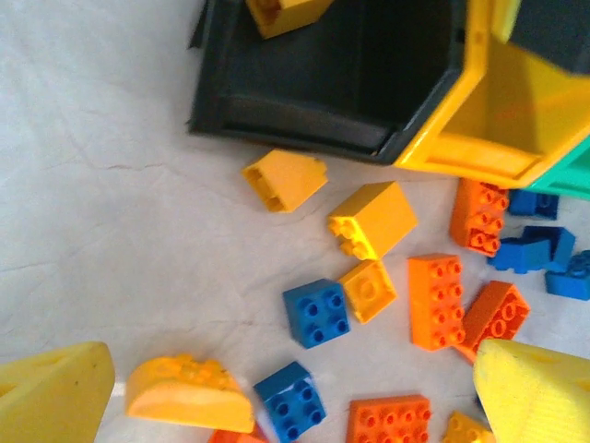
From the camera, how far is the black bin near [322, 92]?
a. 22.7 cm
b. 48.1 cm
a
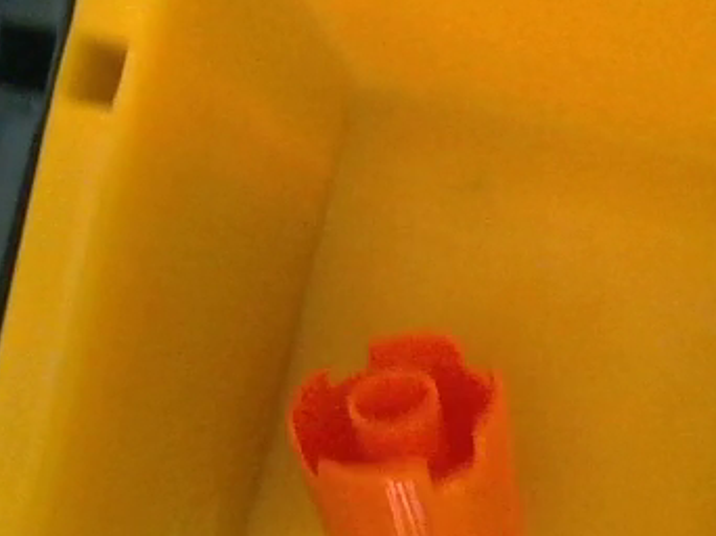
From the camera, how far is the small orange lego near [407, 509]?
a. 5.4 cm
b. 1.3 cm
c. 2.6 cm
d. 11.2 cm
d
